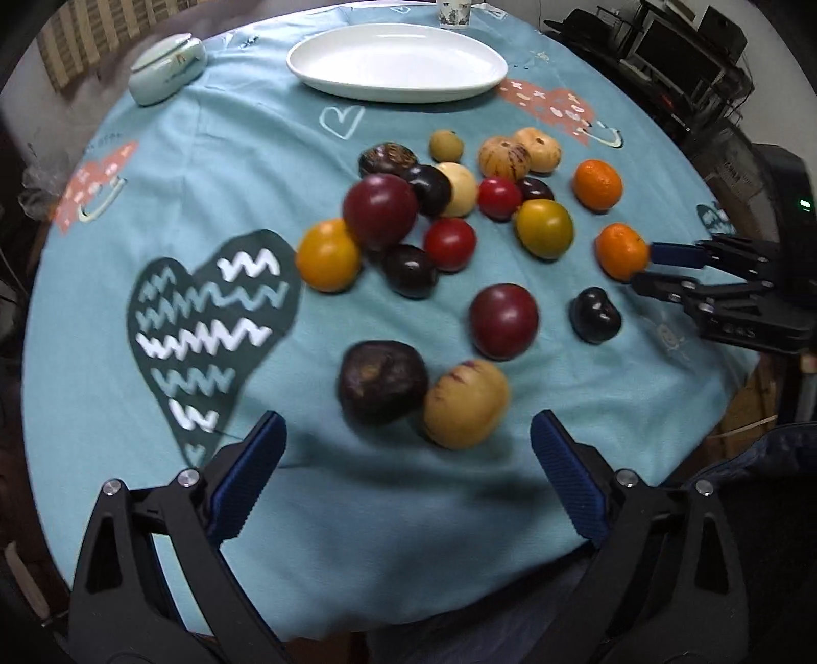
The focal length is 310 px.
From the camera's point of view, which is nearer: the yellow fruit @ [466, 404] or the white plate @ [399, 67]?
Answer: yellow fruit
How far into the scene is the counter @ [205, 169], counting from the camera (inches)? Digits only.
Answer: 8.2
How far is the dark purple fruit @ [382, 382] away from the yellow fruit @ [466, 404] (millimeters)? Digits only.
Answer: 40
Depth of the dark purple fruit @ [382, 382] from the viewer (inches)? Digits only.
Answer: 5.6
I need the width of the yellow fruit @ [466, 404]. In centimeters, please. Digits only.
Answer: 4.4
